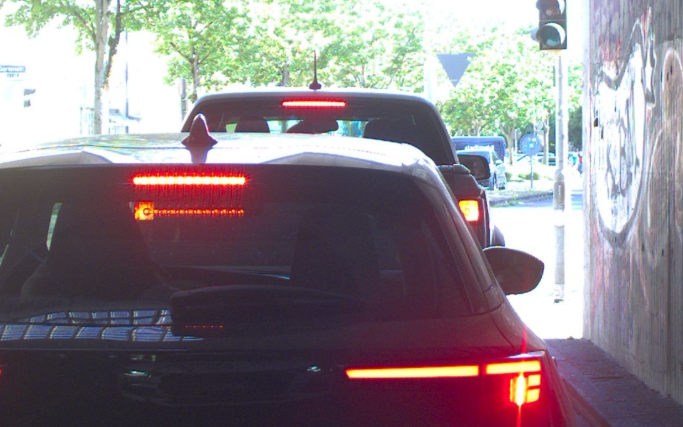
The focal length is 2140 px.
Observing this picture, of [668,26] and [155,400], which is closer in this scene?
[155,400]

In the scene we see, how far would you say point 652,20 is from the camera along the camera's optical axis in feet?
43.5

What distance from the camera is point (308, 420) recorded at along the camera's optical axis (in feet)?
14.3

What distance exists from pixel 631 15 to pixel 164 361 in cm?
1025

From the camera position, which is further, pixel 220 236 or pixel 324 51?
pixel 324 51

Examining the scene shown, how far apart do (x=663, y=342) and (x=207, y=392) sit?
344 inches

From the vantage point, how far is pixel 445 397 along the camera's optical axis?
442 cm

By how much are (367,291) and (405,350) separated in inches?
8.0

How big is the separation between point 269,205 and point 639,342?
9.18m

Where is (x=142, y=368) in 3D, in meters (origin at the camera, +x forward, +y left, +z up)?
(4.32, 0.40, -0.31)

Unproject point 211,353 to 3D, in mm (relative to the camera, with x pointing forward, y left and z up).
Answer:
(4389, 266, -284)

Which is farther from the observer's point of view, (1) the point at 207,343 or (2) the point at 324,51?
(2) the point at 324,51

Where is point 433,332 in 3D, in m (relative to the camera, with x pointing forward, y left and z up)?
(4.52, -0.20, -0.25)

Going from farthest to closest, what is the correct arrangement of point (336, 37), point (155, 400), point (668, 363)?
point (336, 37) → point (668, 363) → point (155, 400)

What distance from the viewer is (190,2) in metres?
66.8

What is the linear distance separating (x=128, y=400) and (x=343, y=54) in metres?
74.8

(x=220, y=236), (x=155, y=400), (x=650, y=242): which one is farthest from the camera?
(x=650, y=242)

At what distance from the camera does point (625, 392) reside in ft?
41.2

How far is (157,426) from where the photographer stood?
4326mm

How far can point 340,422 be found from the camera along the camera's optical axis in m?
4.29

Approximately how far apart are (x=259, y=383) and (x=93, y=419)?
0.35m

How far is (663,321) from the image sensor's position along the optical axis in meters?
12.7

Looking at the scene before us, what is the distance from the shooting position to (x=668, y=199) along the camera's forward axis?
41.5ft
